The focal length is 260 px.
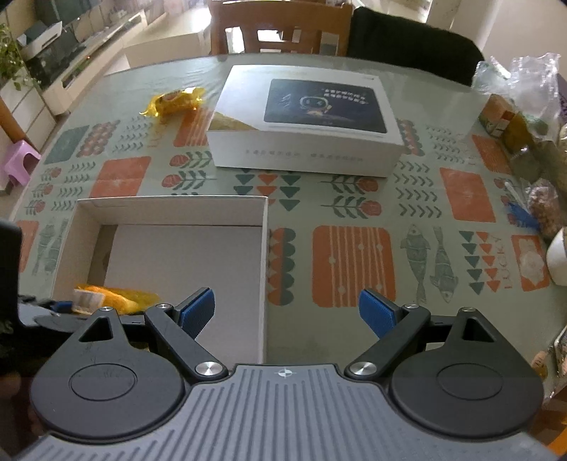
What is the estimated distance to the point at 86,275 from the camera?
0.886 ft

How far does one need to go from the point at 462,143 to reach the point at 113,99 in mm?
768

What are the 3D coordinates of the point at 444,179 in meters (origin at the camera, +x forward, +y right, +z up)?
(0.371, 0.256, 0.079)

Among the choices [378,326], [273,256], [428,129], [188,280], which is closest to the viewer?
[378,326]

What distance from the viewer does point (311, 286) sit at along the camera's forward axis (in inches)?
11.42

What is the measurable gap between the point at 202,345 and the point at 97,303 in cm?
11.7

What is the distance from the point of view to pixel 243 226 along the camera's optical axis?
0.310m

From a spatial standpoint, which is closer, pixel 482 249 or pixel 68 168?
pixel 482 249

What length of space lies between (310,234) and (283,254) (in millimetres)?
42

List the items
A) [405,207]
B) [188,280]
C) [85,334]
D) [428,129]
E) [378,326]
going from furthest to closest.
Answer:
[428,129]
[405,207]
[188,280]
[378,326]
[85,334]

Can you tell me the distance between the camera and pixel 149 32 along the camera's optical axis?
5.224 feet

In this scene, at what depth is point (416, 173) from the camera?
0.373 metres

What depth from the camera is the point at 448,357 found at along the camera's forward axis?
54mm

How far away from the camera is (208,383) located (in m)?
0.050

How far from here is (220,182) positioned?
0.352m

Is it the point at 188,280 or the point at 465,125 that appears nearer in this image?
the point at 188,280

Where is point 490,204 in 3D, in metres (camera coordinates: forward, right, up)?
(0.355, 0.350, 0.041)

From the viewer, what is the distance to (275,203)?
0.338 meters

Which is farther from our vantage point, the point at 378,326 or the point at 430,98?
the point at 430,98

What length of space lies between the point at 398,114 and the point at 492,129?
0.249 m

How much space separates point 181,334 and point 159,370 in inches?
0.78

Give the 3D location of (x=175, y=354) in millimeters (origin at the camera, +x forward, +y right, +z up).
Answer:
(61, -31, -34)

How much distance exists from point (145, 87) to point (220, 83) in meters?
0.188
